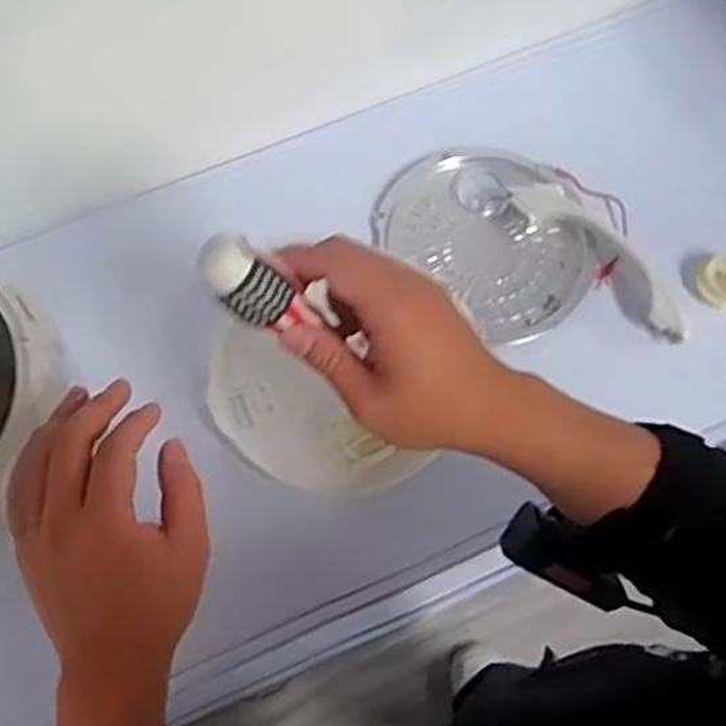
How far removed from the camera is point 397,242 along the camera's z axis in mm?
759

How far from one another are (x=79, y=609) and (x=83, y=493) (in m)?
0.056

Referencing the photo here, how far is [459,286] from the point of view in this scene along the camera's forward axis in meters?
0.769

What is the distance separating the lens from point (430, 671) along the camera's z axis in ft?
5.478

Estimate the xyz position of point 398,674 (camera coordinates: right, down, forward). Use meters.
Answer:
(0.062, 0.595, 1.676)

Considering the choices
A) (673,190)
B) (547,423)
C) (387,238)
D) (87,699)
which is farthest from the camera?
(673,190)

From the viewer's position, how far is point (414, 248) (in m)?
0.763

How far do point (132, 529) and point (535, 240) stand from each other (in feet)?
1.629

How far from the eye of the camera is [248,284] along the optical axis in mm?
415

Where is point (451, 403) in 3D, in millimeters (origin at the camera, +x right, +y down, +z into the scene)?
(44, 20, 442)

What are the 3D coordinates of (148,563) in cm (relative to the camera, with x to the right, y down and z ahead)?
(-10.9, 10.2, 42.6)

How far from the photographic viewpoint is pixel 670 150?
92.2 centimetres

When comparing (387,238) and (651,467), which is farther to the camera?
(387,238)

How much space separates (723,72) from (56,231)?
70.8 centimetres

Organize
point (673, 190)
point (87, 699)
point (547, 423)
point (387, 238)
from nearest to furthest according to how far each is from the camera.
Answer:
point (87, 699) → point (547, 423) → point (387, 238) → point (673, 190)

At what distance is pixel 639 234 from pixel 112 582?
748 millimetres

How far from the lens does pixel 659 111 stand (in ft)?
3.015

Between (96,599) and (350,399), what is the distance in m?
0.161

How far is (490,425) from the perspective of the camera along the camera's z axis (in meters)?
0.446

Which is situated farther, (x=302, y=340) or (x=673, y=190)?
(x=673, y=190)

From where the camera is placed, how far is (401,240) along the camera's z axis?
0.759 metres

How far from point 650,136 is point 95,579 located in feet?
2.504

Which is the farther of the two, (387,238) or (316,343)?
(387,238)
